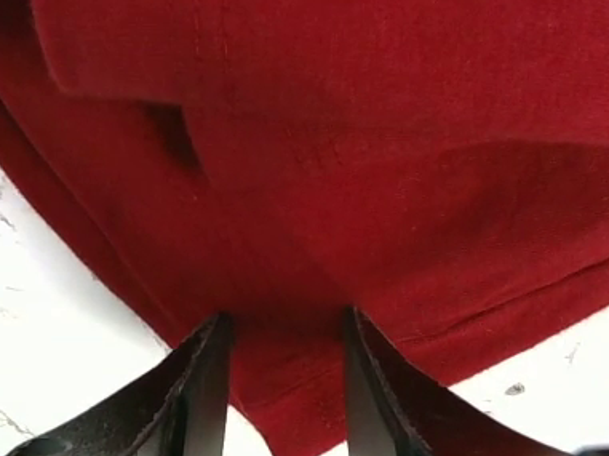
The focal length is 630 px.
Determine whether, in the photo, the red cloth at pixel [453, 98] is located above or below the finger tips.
above
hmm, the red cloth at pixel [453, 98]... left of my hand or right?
right
